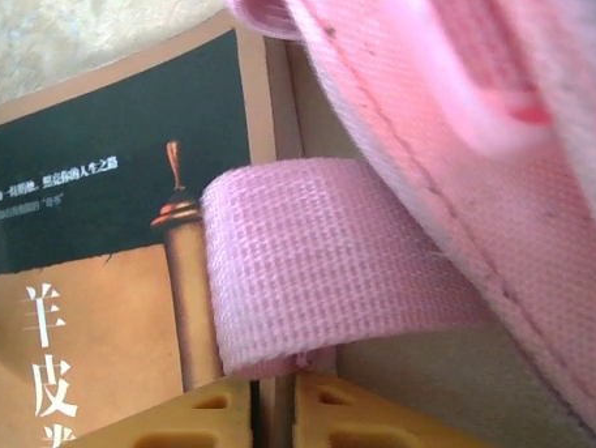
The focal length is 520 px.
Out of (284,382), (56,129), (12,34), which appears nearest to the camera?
(284,382)

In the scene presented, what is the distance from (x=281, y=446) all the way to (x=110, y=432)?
0.029 metres

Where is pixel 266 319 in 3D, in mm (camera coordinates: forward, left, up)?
(72, 4, -13)

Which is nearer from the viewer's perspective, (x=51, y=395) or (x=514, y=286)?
(x=514, y=286)

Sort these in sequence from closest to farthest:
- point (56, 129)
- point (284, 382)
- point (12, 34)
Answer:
point (284, 382), point (56, 129), point (12, 34)

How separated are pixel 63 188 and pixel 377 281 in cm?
8.5

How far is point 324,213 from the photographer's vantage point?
75mm

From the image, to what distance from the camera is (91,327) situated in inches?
4.59

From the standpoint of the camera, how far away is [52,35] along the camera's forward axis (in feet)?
0.499

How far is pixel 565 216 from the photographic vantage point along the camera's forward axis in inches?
2.29

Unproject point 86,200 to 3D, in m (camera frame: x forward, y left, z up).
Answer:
(0.118, 0.050, 0.005)

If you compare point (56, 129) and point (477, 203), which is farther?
point (56, 129)

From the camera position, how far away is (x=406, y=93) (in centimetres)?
6.1

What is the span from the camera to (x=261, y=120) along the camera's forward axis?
3.86 inches

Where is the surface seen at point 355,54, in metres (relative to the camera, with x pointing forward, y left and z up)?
(0.062, -0.007, 0.021)

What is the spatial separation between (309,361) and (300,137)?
0.044m

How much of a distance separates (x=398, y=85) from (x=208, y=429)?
5.3 centimetres

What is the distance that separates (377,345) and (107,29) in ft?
0.363

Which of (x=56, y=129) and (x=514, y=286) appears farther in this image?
(x=56, y=129)

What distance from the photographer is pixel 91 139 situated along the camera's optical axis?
118mm

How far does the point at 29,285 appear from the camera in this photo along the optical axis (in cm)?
12.6

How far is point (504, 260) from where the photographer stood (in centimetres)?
6.2

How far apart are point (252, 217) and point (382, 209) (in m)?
0.019
